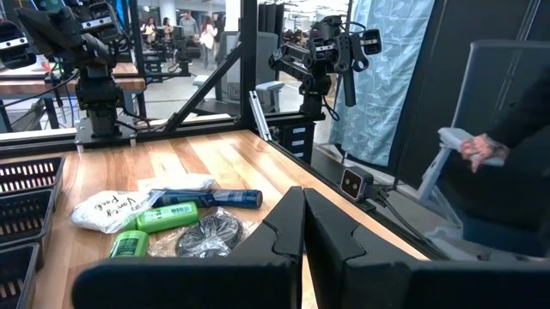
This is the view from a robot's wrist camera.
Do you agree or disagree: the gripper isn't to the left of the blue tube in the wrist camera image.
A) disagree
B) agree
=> B
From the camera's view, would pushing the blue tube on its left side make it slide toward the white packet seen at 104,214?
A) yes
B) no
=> B
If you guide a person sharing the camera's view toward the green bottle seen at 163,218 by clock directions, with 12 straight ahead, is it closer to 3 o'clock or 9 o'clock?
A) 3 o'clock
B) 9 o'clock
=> B
